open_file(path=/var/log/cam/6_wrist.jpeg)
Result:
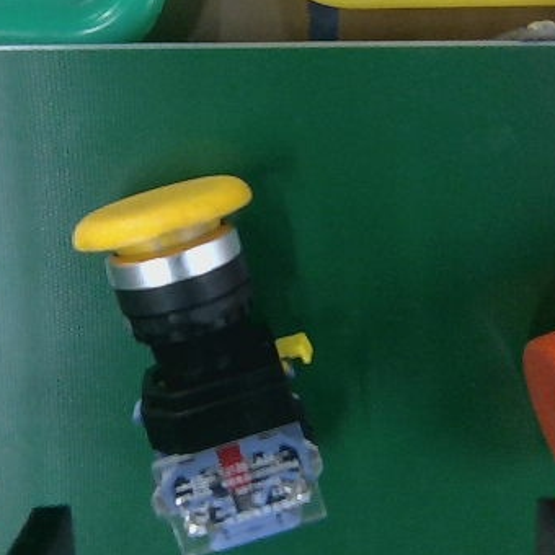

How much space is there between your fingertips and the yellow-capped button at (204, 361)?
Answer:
3.9 cm
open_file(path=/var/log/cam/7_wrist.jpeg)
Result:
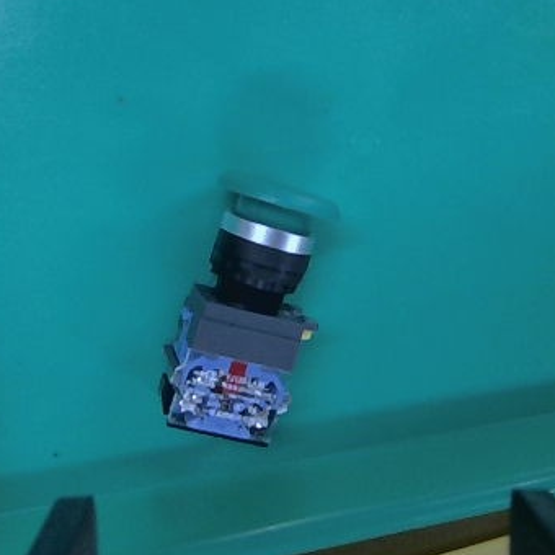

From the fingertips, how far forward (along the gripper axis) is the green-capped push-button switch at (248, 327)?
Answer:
5.7 cm
